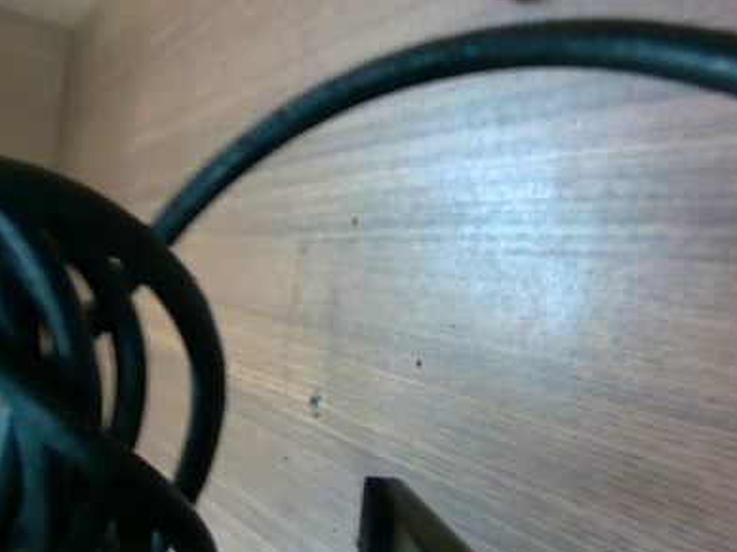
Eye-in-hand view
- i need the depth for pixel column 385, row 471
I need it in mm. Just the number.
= 297
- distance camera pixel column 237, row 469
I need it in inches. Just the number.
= 15.5
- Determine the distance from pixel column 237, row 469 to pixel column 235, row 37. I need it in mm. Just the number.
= 309
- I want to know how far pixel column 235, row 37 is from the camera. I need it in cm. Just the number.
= 44.9
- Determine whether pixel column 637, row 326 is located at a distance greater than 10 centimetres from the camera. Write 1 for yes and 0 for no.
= 1
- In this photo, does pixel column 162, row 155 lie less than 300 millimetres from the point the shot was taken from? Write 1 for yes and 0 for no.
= 0
